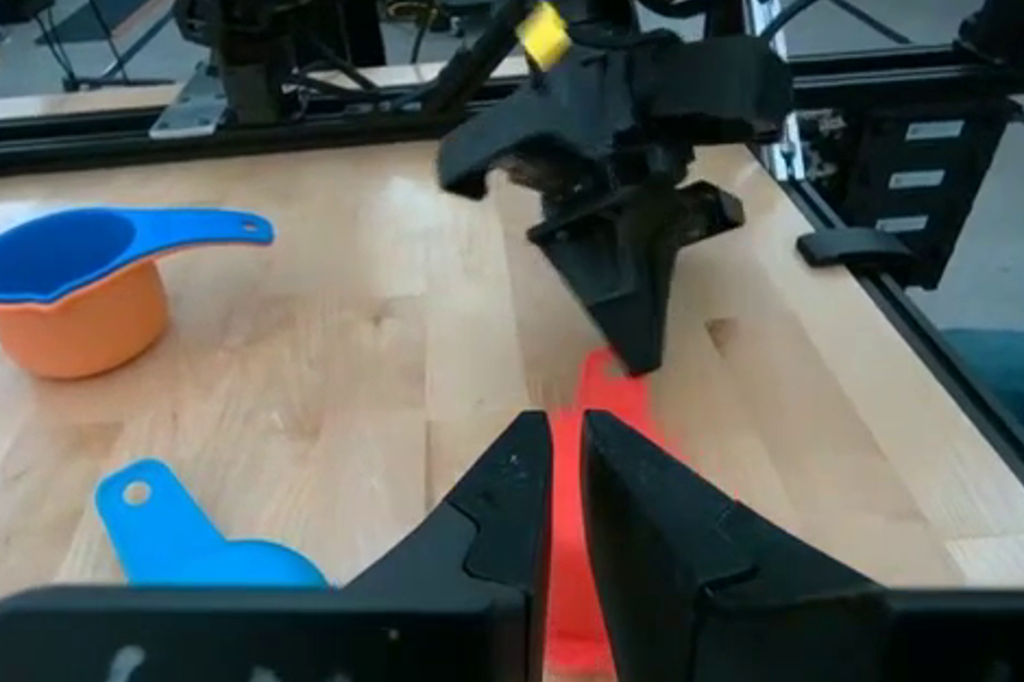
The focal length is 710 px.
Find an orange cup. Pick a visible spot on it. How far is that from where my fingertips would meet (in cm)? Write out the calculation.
Where the fingertips would meet: at (561, 454), depth ≈ 11.0 cm
Orange cup: at (64, 290), depth ≈ 31.1 cm
Forward = object depth - fingertip depth = 31.1 - 11.0 = 20.1 cm
Right of the fingertips ≈ -20.2 cm
Down from the fingertips ≈ -3.7 cm
Straight-line distance = √(forward² + right² + down²) = √(20.1² + (-20.2)² + (-3.7)²) = 28.7 cm
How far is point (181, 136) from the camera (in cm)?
52.5
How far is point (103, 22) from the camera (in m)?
3.95
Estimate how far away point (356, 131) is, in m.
0.54
